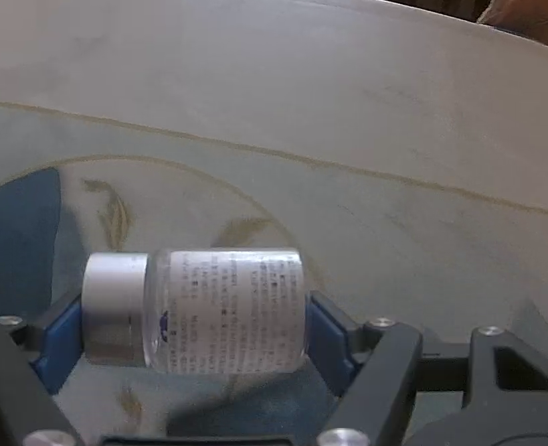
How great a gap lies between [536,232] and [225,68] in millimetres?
233

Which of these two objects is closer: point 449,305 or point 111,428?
point 111,428

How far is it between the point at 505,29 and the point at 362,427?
89.3 cm

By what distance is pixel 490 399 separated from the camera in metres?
0.069

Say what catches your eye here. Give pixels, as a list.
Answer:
- small clear bottle (209, 309)

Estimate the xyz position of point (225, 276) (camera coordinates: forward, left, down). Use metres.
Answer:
(0.128, 0.012, 0.014)

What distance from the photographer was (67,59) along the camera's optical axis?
13.05 inches

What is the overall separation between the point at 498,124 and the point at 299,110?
0.143 m

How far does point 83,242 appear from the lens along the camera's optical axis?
0.838 ft

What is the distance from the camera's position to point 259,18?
1.196 feet

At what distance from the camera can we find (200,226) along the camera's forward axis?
0.267 m

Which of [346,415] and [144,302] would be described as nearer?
[346,415]

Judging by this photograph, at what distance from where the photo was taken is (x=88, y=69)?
1.069ft

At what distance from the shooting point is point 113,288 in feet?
0.391

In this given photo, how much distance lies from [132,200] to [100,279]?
6.23 inches

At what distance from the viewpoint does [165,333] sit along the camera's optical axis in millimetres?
122

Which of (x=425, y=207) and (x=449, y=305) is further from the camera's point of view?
(x=425, y=207)

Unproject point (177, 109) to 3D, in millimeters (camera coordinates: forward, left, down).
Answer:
(310, 61, -72)
